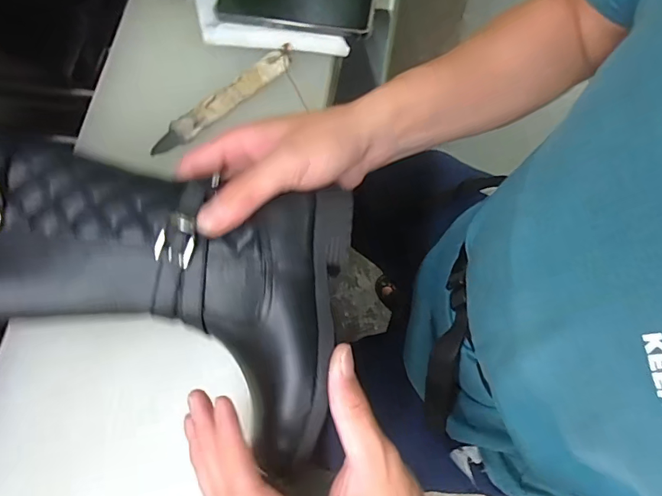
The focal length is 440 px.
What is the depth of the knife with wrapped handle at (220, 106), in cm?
43.2
